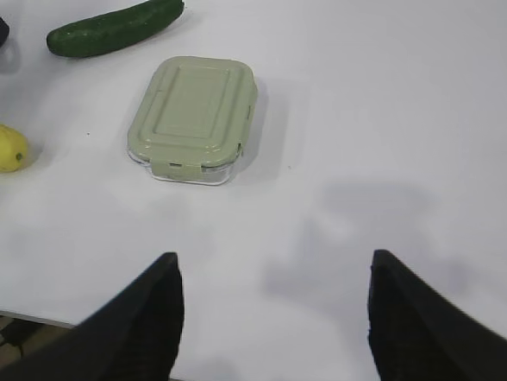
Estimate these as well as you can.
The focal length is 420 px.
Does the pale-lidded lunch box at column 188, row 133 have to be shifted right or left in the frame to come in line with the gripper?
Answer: Right.
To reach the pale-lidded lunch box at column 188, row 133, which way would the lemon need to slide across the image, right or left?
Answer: Right.
